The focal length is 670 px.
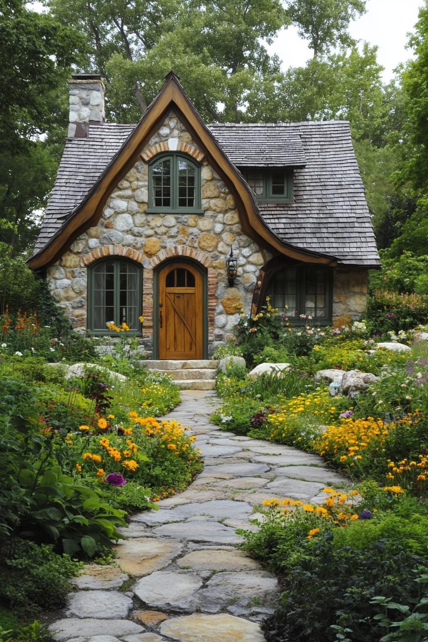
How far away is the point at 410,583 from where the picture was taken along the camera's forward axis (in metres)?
2.88

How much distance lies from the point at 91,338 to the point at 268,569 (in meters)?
11.0

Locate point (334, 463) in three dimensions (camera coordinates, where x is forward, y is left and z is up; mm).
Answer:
(6656, -1204, -1419)

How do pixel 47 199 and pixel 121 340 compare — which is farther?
pixel 47 199

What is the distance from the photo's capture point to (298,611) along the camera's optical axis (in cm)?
295

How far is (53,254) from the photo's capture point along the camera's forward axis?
14484 millimetres

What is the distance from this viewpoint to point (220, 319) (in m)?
15.0

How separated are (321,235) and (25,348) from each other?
7.37m

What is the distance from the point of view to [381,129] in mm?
35469

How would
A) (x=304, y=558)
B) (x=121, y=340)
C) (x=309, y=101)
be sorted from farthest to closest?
(x=309, y=101) → (x=121, y=340) → (x=304, y=558)

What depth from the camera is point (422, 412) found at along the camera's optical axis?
21.0ft

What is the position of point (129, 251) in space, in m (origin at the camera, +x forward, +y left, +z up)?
(14.94, 1.90, 1.55)

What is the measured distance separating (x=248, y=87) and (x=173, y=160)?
15.5 m

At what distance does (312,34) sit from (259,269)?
2351cm

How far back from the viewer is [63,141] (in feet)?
103

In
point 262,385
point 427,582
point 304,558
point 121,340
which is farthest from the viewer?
point 121,340

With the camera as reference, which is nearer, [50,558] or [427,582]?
[427,582]

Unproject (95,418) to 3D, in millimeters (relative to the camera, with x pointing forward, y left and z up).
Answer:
(6809, 1212, -993)

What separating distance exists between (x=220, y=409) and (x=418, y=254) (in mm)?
13620

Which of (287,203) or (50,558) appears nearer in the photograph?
(50,558)

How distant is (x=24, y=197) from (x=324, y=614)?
1183 inches

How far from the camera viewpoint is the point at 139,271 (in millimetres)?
15172

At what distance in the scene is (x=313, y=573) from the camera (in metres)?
3.29
